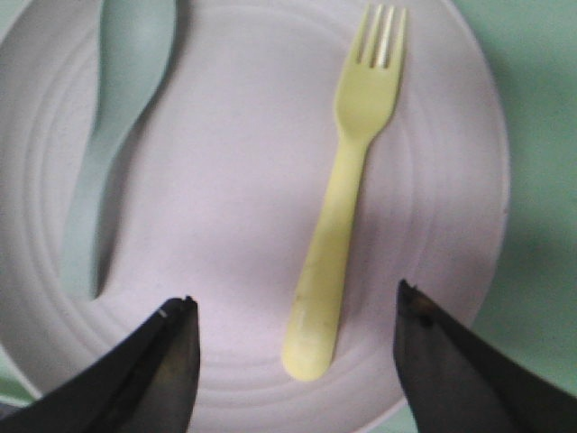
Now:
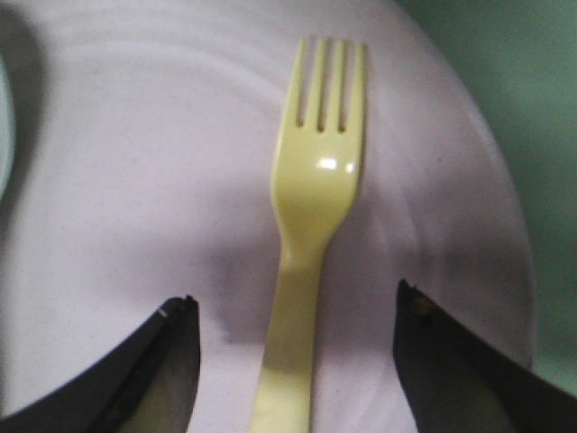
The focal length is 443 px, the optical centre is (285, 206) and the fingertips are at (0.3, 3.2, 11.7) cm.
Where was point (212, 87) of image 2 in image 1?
[302, 38]
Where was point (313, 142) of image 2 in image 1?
[366, 74]
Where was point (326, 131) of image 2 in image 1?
[375, 67]
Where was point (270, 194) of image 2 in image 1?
[333, 108]
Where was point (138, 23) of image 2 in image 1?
out of view
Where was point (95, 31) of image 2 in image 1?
out of view
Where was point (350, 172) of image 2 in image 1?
[389, 95]
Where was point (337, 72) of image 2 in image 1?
[386, 27]
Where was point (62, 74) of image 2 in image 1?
[201, 23]
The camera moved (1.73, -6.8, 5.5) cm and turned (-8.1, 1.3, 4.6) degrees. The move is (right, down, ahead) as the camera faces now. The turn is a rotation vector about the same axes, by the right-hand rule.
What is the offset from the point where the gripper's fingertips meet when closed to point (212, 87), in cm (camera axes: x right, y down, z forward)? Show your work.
Same point in image 1: (302, 38)
Lens distortion: small
Corrected for the turn = (302, 38) rotated by (8.1, -1.3, -4.6) degrees = (276, -39)
Shift in y = -39 - 87 = -126 px
Pixels from centre = -39 - 206 = -245 px
Depth = (focal length * move down - pixels from centre * move ahead) / shift = (443 * (-6.8) - (-245) * 5.5) / (-126) = (-3012.4 - (-1347.5)) / (-126) = -1664.9 / (-126) = 13.2 cm
Right of the camera = (x - centre x) * depth / focal length = (212 - 285) * 13.2 / 443 = -2.2 cm
Down from the camera = (y - centre y) * depth / focal length = (87 - 206) * 13.2 / 443 = -3.5 cm
From the fingertips = (right, down, depth) - fingertips = (-2.2, -3.5, 13.2) - (0.3, 3.2, 11.7) = (-2.5, -6.7, 1.5) cm
If I closed now, would that point be between the fingertips? no
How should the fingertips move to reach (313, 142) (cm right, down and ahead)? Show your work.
Same point in image 1: (366, 74)
Lens distortion: small
Corrected for the turn = (366, 74) rotated by (8.1, -1.3, -4.6) degrees = (346, -3)
Shift in y = -3 - 142 = -145 px
Pixels from centre = -3 - 206 = -209 px
Depth = (focal length * move down - pixels from centre * move ahead) / shift = (443 * (-6.8) - (-209) * 5.5) / (-145) = (-3012.4 - (-1149.5)) / (-145) = -1862.9 / (-145) = 12.8 cm
Right of the camera = (x - centre x) * depth / focal length = (313 - 285) * 12.8 / 443 = 0.8 cm
Down from the camera = (y - centre y) * depth / focal length = (142 - 206) * 12.8 / 443 = -1.8 cm
From the fingertips = (right, down, depth) - fingertips = (0.8, -1.8, 12.8) - (0.3, 3.2, 11.7) = (0.5, -5.0, 1.1) cm
If I closed now, would that point be between the fingertips? no
